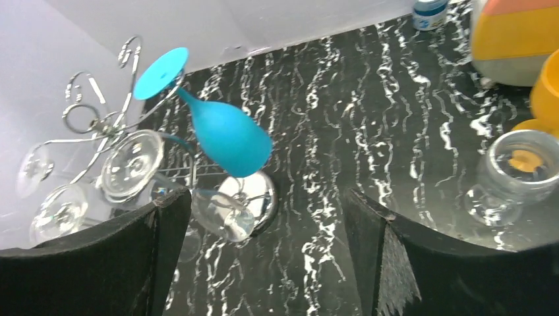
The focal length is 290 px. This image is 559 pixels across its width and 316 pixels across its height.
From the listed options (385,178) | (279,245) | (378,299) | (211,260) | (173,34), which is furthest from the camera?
(173,34)

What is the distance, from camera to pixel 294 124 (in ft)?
1.962

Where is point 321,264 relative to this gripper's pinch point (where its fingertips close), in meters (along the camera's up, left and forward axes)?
(-0.151, -0.075, 0.312)

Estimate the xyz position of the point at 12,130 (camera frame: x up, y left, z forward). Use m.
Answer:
(0.062, 0.546, 0.577)

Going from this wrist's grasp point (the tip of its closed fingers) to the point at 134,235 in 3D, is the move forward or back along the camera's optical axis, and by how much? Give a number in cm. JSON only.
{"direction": "back", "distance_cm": 5.8}

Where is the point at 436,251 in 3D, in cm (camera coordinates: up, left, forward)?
(-2.0, -3.5, 6.4)

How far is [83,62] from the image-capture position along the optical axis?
69.0cm

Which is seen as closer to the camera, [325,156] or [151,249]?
[151,249]

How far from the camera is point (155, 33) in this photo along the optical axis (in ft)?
2.329

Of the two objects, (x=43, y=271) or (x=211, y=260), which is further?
(x=211, y=260)

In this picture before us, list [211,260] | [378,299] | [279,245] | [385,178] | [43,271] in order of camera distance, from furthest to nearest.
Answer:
[211,260]
[279,245]
[385,178]
[378,299]
[43,271]

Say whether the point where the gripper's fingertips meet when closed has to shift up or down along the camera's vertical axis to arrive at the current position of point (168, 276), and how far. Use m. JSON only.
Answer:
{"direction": "down", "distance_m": 0.031}

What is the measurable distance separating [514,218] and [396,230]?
1.325ft

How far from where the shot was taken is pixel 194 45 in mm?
737

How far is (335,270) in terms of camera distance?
44.8 centimetres

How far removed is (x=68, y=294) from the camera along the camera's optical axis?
63 millimetres

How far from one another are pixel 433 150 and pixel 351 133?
0.140 m

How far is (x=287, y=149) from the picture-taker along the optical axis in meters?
0.582

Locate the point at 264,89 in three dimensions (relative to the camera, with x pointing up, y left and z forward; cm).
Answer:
(17.1, 3.7, 68.2)

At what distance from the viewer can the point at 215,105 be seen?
0.281 m

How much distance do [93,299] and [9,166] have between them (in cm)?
71.0

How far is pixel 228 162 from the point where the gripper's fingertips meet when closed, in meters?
0.151

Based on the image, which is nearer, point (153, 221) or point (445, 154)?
point (153, 221)

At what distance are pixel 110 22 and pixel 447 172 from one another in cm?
79.3

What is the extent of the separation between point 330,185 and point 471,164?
21.7 centimetres

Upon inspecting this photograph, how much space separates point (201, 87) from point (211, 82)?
0.035 meters

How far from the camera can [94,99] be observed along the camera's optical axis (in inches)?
28.00
